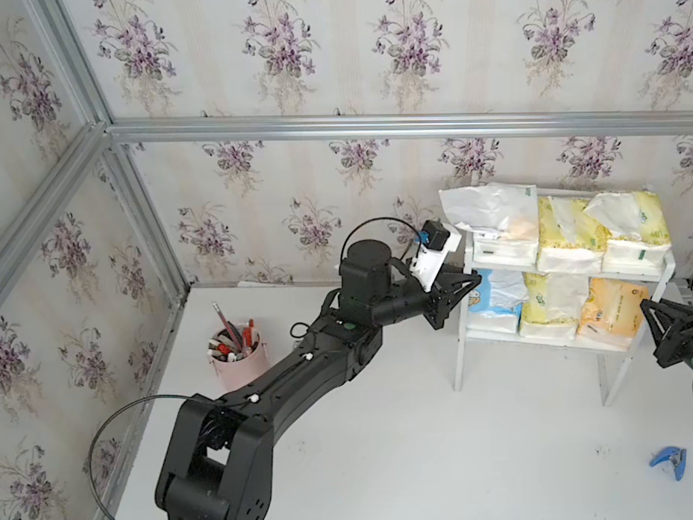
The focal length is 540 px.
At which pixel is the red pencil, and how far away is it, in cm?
(230, 325), 99.4 cm
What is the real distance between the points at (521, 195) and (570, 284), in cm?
20.6
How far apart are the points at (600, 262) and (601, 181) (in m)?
0.399
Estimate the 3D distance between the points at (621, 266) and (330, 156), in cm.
58.0
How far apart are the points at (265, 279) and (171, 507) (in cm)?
79.3
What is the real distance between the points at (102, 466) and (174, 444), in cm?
58.1
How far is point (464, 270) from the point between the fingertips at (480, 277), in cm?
3.4
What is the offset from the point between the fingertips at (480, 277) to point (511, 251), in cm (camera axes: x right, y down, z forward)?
3.8, -3.1, -5.7
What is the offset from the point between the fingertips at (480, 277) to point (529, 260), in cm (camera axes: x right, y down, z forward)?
6.5, -2.1, -4.7
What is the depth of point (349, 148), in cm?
102.5
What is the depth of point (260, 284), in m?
1.243
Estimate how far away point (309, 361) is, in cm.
61.4
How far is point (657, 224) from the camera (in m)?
0.784
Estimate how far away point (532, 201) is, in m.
0.813
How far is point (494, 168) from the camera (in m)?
1.061
